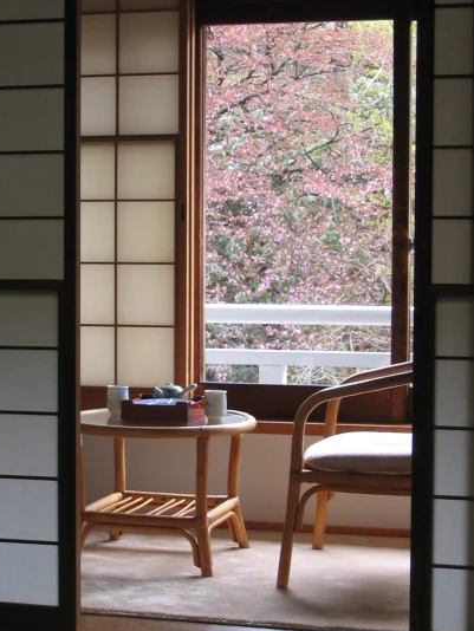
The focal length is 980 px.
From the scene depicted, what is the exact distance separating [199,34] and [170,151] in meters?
0.57

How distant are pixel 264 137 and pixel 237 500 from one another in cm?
344

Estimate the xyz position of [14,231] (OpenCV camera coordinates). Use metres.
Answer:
(-0.65, -0.25, 2.86)

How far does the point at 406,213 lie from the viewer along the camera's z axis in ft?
14.4

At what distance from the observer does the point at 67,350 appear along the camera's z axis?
280cm

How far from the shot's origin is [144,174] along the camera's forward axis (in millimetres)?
4556

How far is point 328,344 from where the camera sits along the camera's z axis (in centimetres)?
696

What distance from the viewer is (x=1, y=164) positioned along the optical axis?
9.44 feet

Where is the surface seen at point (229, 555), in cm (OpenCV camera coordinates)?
(-3, 97, 395)

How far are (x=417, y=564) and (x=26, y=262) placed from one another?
1393 millimetres

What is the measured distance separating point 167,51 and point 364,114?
2.47 meters

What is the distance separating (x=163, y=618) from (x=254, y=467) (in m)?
1.42

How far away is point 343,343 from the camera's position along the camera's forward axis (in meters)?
6.94

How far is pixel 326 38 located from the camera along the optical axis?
6.64 meters

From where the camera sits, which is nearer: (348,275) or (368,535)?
(368,535)

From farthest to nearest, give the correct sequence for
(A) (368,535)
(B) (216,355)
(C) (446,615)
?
(B) (216,355) > (A) (368,535) > (C) (446,615)

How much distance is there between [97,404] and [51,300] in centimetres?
182

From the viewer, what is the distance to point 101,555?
13.0ft

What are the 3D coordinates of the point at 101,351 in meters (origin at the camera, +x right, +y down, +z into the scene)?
(-0.64, 0.17, 4.62)

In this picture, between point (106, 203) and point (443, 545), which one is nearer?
point (443, 545)

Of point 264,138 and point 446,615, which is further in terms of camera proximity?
point 264,138

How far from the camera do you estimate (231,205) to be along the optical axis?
693cm

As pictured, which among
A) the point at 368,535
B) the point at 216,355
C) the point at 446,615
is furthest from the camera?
the point at 216,355
